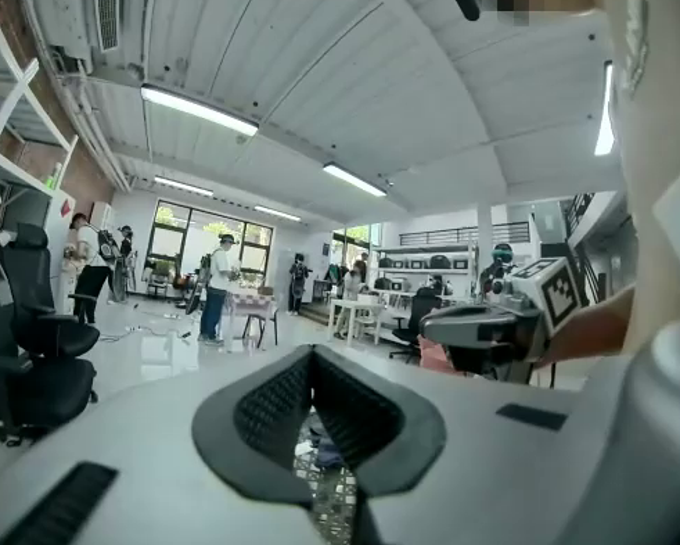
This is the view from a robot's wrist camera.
**Question:** depth of point x=290, y=307
Give it in metres. No need to be exact. Just the number.
**Answer:** 5.4

**Question:** What's the depth to point x=146, y=219 (metres)? No need to be exact. Just the number.
**Answer:** 3.8

**Question:** How far apart are point x=162, y=326 and point x=251, y=329 in real space, point to point (metres)? No need to be exact. Just the number.
**Answer:** 1.5

